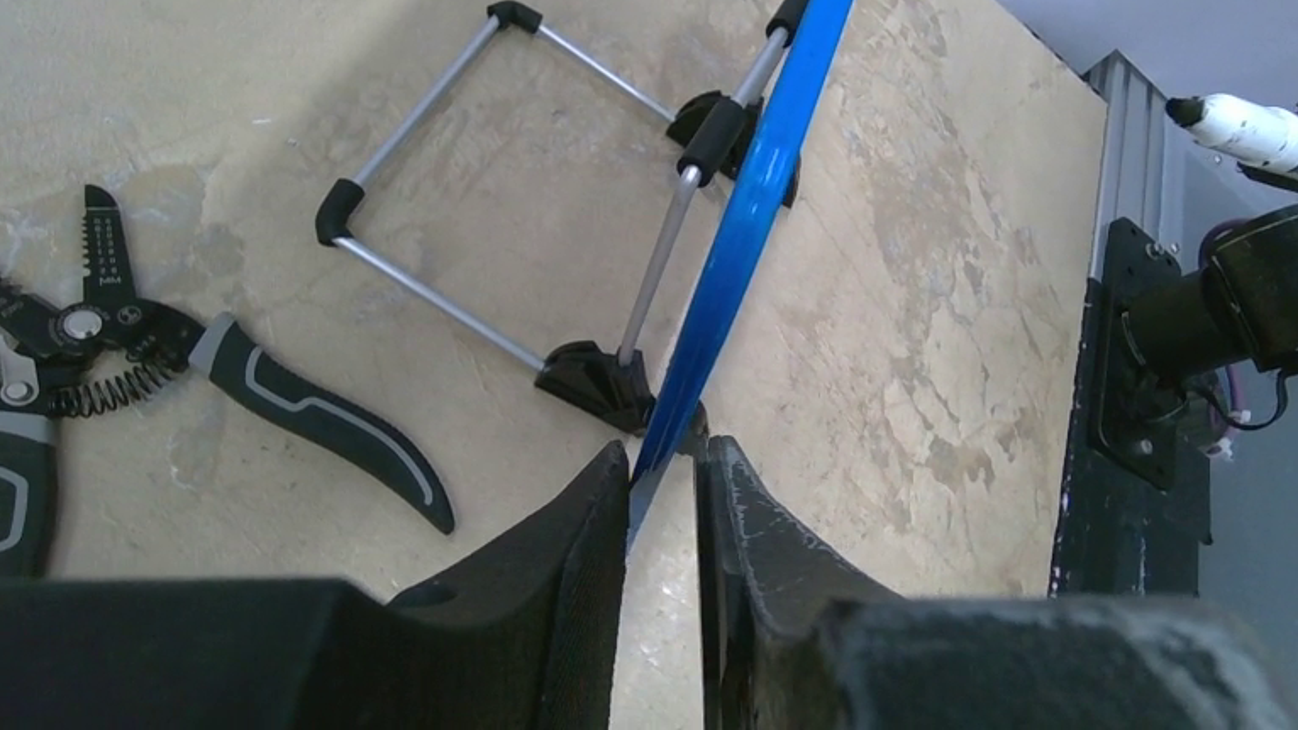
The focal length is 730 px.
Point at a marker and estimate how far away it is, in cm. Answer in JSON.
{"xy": [1283, 144], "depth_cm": 11.9}
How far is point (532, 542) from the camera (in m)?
0.089
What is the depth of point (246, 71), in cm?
27.9
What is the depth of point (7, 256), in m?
0.224
